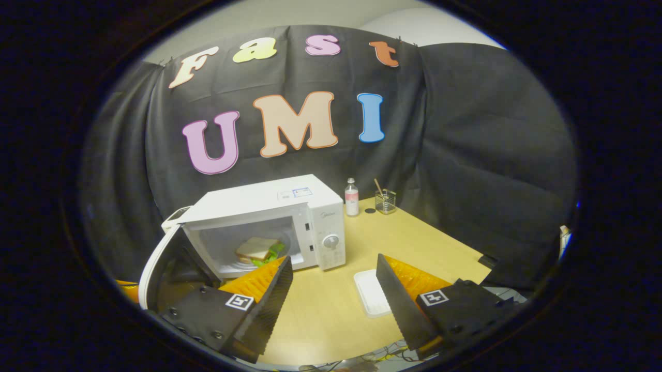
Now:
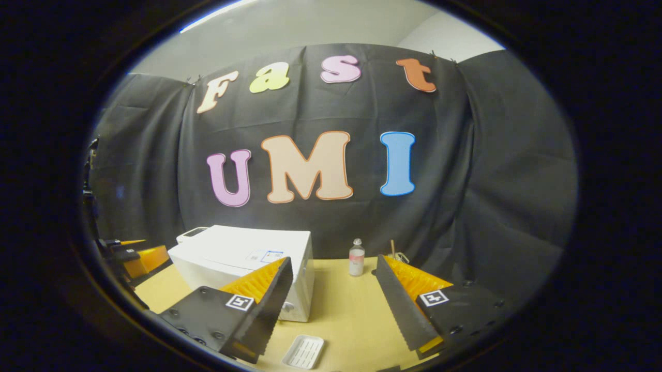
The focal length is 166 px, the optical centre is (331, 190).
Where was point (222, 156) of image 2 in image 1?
[203, 122]
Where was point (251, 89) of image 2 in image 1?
[235, 59]
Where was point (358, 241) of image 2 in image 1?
[351, 179]
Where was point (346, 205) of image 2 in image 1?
[332, 152]
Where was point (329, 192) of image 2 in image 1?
[318, 141]
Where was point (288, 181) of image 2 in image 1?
[281, 134]
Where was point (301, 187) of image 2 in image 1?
[293, 139]
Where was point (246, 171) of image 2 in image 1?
[233, 132]
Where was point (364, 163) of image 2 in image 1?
[345, 117]
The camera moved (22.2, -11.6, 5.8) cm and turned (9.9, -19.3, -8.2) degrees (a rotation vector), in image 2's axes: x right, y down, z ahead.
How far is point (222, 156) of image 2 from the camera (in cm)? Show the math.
Same point in image 1: (203, 122)
Lens distortion: too large to triangulate
Depth ~ 66.1 cm
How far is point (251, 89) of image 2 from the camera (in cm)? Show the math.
Same point in image 1: (235, 59)
Lens distortion: too large to triangulate
Depth ~ 59.4 cm
